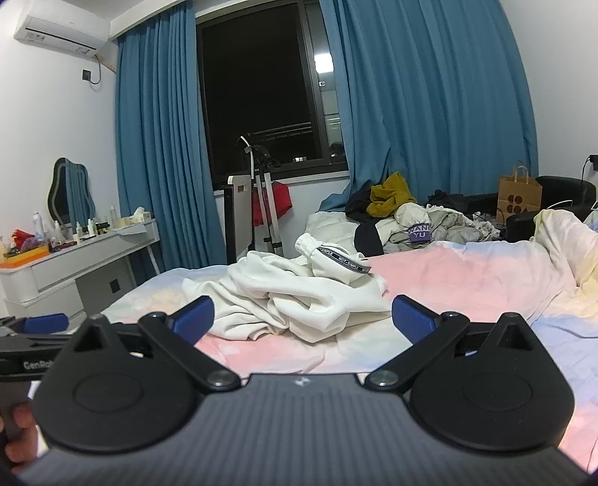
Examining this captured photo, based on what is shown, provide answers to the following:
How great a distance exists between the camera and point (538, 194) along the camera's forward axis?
3.838 ft

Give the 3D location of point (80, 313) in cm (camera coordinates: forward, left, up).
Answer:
(110.0, 121.9, -43.3)

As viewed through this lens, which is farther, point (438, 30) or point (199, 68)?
point (199, 68)

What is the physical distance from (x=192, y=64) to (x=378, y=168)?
1539 millimetres

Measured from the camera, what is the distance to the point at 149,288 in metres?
0.738

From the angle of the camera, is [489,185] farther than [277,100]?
No

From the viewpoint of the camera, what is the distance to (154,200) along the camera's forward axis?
1919 mm

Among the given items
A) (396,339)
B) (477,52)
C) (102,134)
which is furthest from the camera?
(102,134)

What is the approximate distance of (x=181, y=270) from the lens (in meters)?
0.880

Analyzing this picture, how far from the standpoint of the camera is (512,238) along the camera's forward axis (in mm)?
940

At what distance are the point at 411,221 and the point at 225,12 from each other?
82.74 inches

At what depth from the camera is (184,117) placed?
1750 millimetres

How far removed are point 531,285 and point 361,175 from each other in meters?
1.233

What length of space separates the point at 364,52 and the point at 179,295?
5.464ft

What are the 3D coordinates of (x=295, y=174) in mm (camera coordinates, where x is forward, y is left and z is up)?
(1865, 60, 410)

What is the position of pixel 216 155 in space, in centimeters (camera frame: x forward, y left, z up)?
(194.9, 65.4, 59.0)

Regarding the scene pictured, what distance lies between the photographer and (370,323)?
0.497 m

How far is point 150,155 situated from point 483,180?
2410mm

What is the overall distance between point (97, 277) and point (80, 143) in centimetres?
100.6

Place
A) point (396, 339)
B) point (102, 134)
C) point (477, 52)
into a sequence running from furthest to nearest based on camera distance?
point (102, 134)
point (477, 52)
point (396, 339)

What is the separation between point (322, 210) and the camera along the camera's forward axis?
5.306 feet

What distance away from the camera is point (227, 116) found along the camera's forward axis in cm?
189.2
